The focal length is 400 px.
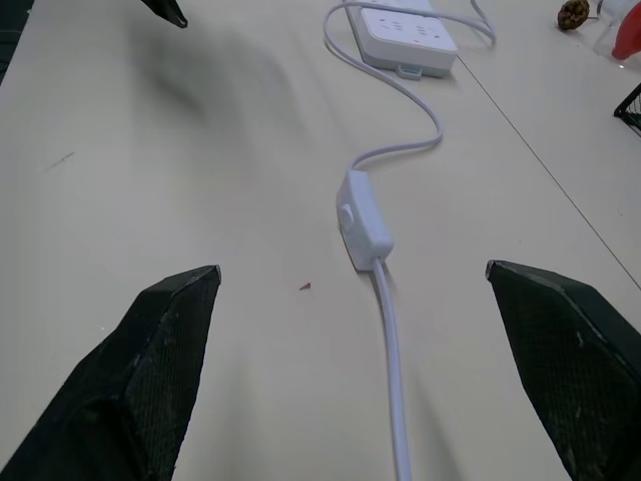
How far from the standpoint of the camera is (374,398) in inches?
6.77

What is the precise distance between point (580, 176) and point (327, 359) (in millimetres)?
285

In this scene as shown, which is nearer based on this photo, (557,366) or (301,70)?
(557,366)

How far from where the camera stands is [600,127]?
393 mm

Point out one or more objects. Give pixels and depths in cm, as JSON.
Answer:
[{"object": "switch", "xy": [363, 219], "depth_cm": 20.8}]

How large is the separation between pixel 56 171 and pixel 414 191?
0.21 meters

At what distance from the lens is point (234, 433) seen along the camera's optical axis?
150 mm

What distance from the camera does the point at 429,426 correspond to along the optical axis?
0.554 ft

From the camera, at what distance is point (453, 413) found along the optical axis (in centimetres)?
17.4

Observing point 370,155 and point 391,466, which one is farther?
point 370,155

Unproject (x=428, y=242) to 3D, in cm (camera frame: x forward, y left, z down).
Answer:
(23.4, -6.7, 0.1)

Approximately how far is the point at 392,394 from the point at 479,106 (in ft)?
0.93

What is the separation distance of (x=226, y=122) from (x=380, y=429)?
202 mm

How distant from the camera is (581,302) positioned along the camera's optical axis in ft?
0.23

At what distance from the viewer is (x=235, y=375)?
0.537ft

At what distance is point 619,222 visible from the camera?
0.30m

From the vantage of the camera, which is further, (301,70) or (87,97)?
(301,70)

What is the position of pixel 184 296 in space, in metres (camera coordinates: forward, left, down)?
(0.079, 0.026, 0.011)
